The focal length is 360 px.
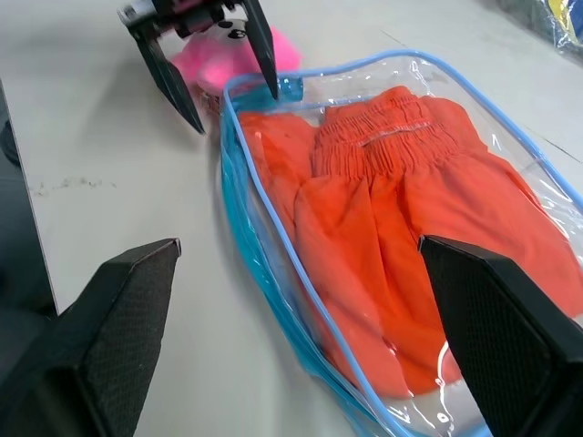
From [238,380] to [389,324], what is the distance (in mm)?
75

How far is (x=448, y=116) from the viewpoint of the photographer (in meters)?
0.262

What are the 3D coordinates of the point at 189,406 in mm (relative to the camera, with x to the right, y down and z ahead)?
(-40, 80, 151)

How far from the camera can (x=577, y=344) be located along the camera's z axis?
56 mm

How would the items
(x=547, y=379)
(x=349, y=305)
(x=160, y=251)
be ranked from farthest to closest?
1. (x=349, y=305)
2. (x=160, y=251)
3. (x=547, y=379)

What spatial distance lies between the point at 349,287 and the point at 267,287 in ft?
0.138

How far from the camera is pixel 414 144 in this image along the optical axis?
0.797ft

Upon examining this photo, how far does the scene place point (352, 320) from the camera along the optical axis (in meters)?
0.172

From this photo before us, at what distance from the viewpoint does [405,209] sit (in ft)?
0.683

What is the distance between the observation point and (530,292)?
0.065 m

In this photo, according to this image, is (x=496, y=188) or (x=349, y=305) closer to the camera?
(x=349, y=305)

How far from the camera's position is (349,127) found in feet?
0.841

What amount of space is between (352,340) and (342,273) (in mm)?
32

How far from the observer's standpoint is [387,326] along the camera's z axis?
0.171m

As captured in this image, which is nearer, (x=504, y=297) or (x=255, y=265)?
(x=504, y=297)

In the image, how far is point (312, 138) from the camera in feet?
0.849

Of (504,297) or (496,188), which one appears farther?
(496,188)

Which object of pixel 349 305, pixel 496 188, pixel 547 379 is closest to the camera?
pixel 547 379

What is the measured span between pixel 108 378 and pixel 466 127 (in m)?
0.271

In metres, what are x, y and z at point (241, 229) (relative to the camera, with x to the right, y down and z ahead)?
(-0.025, 0.007, 0.208)

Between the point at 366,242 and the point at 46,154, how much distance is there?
0.220 m

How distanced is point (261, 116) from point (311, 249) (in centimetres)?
12.1

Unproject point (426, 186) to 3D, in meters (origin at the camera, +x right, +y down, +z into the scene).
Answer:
(0.086, -0.019, 0.219)
